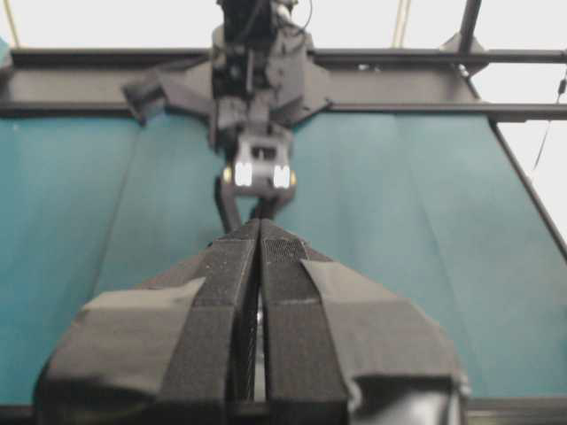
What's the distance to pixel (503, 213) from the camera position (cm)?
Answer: 58.3 cm
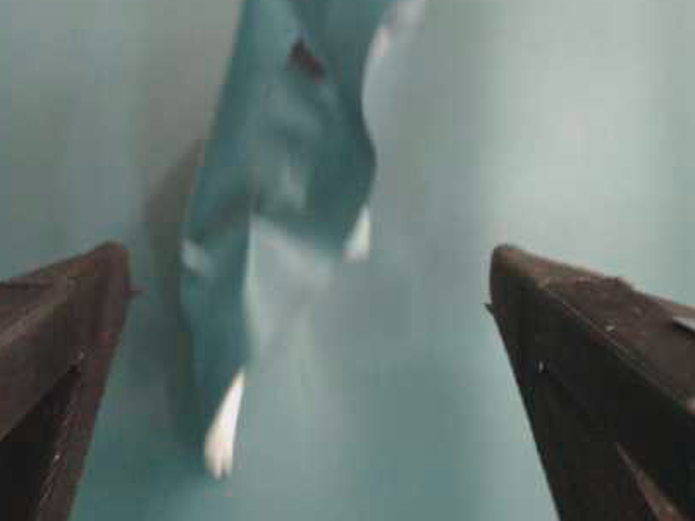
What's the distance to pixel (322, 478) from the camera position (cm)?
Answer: 20.3 cm
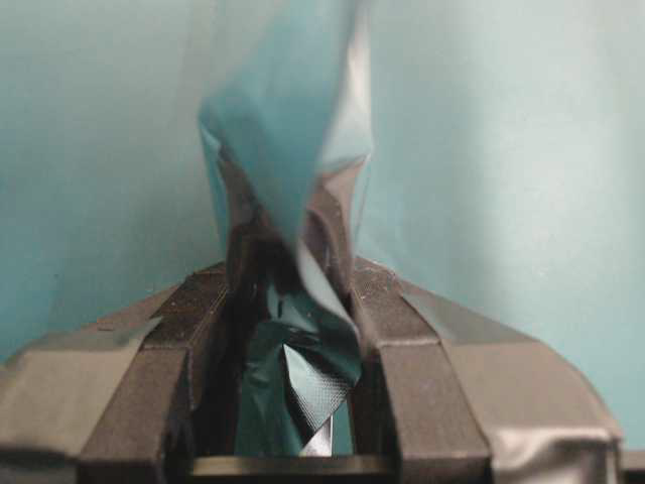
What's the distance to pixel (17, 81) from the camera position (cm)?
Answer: 18.0 cm
